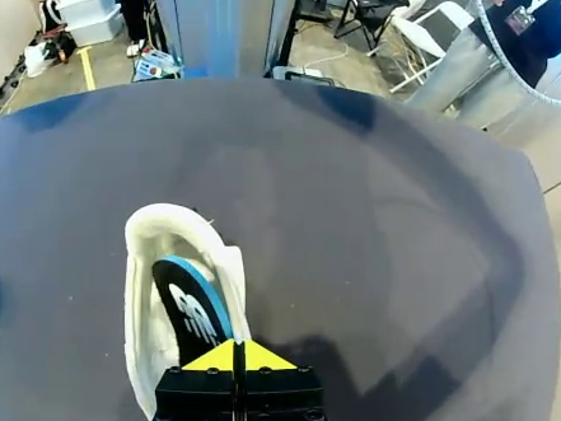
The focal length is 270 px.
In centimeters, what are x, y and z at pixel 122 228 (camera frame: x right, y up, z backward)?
(-15.8, -1.5, -23.8)

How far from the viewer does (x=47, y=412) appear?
13.7 cm

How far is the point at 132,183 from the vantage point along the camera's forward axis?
259 millimetres

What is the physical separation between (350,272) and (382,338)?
79 millimetres

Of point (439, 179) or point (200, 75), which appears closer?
point (439, 179)

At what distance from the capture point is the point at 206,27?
1.668 feet

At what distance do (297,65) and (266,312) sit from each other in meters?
1.68

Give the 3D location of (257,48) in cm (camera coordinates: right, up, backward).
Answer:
(-4.4, 42.3, -61.0)

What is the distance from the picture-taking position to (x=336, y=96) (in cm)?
36.4

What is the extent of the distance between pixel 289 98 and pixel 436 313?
328 mm

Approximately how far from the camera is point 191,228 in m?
0.13

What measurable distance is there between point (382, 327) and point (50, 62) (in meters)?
2.52

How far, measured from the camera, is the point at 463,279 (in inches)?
11.38

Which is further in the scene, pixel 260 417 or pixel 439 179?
pixel 439 179

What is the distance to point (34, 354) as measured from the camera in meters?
0.16

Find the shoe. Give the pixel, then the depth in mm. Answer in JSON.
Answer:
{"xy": [159, 271], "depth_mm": 141}

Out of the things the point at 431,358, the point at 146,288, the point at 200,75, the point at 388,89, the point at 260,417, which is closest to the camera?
the point at 260,417

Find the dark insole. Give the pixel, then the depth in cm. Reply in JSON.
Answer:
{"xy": [192, 308], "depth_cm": 13.6}

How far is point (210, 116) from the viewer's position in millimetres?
310
